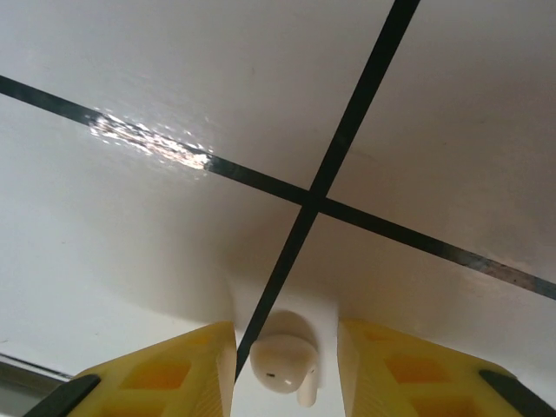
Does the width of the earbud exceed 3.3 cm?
no

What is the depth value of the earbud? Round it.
about 9 cm

